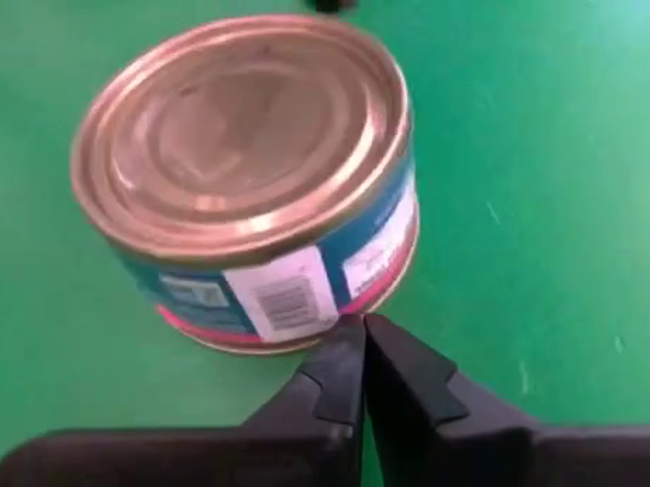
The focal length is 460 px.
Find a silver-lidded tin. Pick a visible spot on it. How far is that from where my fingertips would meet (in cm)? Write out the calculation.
Where the fingertips would meet: pixel (366, 332), depth ~ 10.9 cm
Silver-lidded tin: pixel (246, 183), depth ~ 9.3 cm
Forward = object depth - fingertip depth = 9.3 - 10.9 = -1.6 cm
Right of the fingertips ~ -2.6 cm
Down from the fingertips ~ -3.3 cm
Total distance = sqrt(forward**2 + right**2 + down**2) = sqrt((-1.6)**2 + (-2.6)**2 + (-3.3)**2) = 4.5 cm
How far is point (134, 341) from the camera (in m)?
0.126
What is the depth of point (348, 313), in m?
0.107
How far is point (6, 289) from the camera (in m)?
0.141
